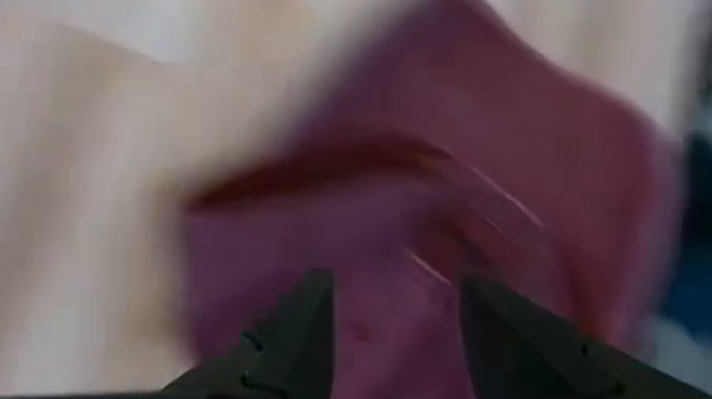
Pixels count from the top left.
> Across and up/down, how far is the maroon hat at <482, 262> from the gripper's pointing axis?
You'd move 48 millimeters right and 54 millimeters down.
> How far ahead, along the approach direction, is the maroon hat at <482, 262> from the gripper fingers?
Roughly 122 millimeters ahead of the tips.
